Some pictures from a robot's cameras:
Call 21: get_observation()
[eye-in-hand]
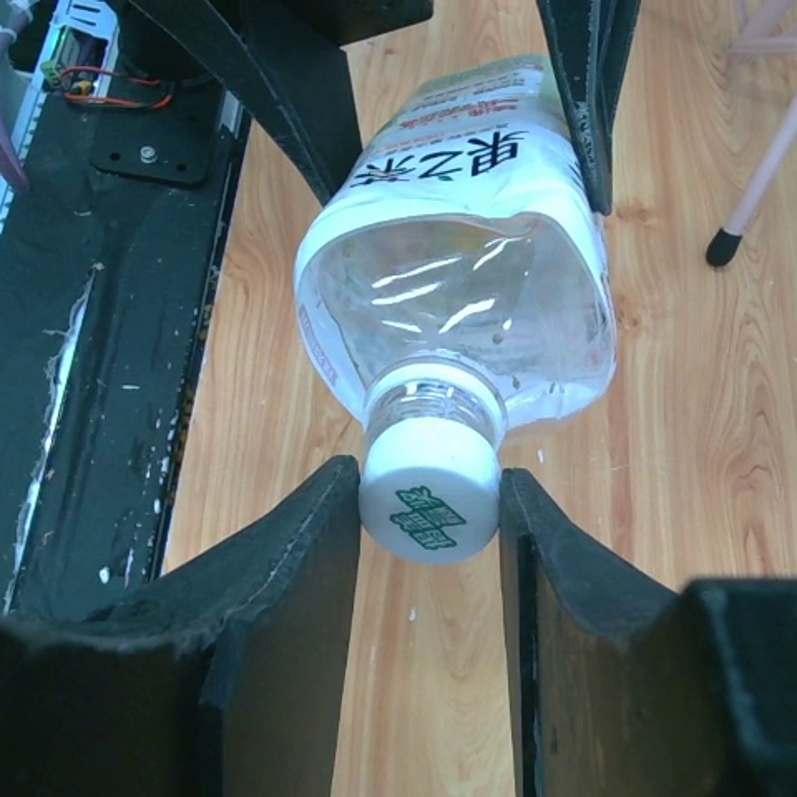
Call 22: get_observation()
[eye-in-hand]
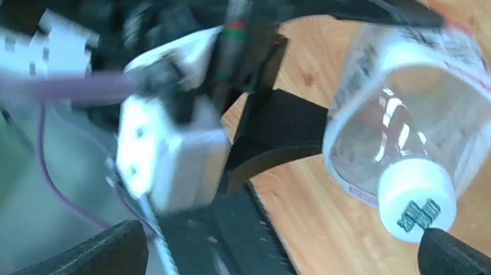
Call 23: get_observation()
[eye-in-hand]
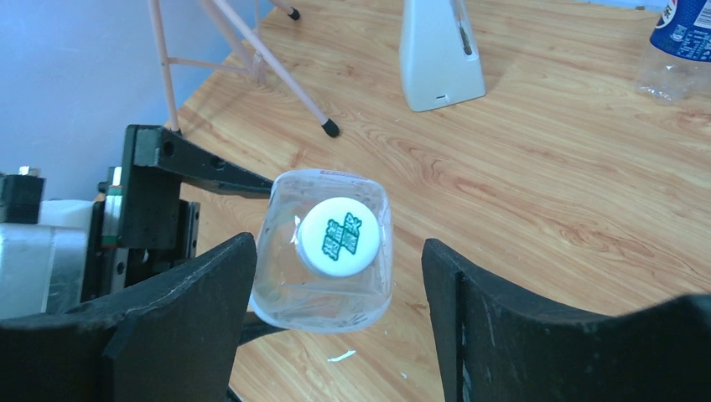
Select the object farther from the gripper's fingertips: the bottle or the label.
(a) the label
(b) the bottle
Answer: a
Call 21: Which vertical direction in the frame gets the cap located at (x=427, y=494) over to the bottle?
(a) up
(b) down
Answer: a
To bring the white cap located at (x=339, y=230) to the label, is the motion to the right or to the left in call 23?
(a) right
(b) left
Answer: a
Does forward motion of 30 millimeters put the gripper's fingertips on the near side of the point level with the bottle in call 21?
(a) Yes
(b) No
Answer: a
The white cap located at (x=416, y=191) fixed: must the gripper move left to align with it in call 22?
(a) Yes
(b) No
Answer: b
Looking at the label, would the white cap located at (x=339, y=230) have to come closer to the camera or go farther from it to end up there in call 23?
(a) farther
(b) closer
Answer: a
